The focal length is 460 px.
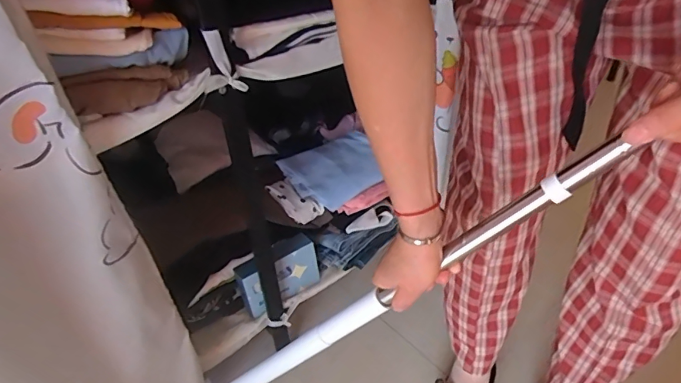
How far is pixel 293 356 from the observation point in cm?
60.3

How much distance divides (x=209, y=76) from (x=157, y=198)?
0.513 meters

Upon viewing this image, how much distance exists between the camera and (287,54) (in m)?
0.617

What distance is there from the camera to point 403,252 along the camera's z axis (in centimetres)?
46.7

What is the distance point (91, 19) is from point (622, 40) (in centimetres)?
51.8

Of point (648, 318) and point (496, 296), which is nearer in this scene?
point (648, 318)

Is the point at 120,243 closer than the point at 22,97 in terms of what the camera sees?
No

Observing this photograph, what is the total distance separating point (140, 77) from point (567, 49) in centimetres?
45.4

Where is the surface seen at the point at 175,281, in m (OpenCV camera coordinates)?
(-0.270, 0.147, 0.759)

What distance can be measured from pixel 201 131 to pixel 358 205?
36.6 cm

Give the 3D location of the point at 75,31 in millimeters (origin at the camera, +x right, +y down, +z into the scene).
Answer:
(-260, -157, 456)

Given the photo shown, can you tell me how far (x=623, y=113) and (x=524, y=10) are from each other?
172 millimetres

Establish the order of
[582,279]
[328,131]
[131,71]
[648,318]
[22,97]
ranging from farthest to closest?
[328,131] → [582,279] → [648,318] → [131,71] → [22,97]

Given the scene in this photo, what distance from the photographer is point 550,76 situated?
487 mm

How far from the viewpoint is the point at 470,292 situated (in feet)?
2.213

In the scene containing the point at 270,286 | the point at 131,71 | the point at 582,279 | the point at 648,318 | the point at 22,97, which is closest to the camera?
the point at 22,97

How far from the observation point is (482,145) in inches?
21.20

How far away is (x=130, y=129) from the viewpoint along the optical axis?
50.5cm

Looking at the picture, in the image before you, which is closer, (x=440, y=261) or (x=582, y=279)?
(x=440, y=261)

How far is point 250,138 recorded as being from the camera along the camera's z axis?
0.980 meters

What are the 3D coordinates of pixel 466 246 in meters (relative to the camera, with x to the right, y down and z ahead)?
(0.125, 0.055, 0.461)

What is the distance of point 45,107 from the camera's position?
0.418 m
